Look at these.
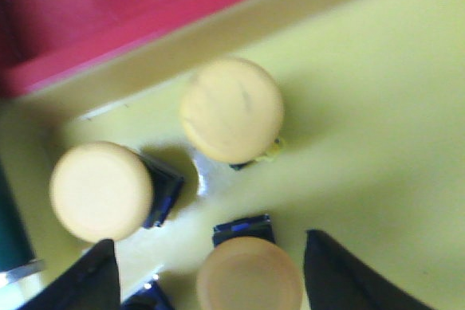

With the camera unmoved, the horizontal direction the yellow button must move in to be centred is right.
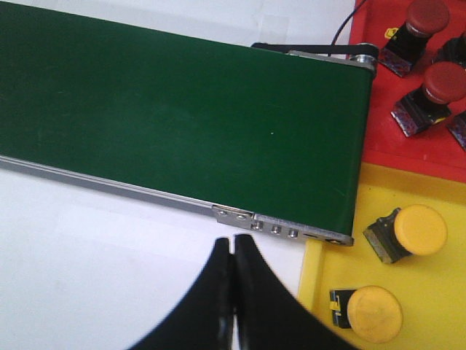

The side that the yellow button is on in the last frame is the right.
